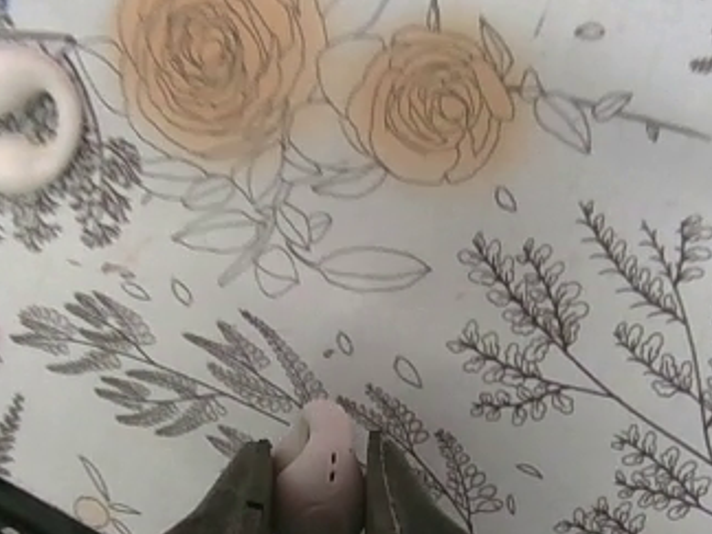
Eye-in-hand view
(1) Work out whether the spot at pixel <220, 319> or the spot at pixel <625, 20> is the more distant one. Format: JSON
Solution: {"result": "spot at pixel <220, 319>"}
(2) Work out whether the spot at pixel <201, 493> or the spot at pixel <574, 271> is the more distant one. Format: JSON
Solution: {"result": "spot at pixel <201, 493>"}
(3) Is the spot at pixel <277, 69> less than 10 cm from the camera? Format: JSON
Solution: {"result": false}
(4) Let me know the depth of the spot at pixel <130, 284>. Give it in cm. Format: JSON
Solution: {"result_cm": 17.4}
